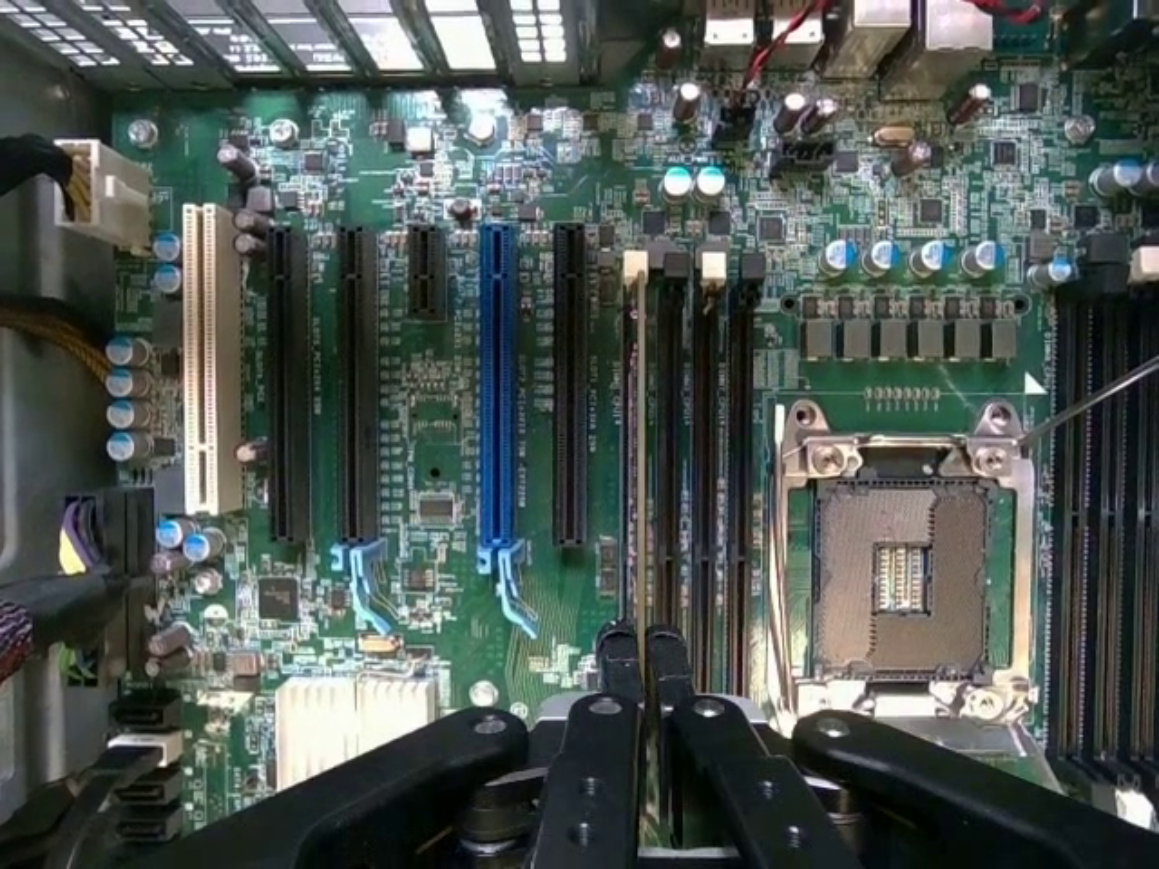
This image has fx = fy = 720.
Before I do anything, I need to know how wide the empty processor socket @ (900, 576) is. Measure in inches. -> 1.9 in.
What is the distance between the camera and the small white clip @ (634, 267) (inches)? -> 7.4 in.
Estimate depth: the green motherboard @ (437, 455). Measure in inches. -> 8.2 in.
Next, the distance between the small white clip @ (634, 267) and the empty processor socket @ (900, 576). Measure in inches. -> 4.6 in.
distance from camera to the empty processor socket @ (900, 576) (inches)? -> 8.0 in.
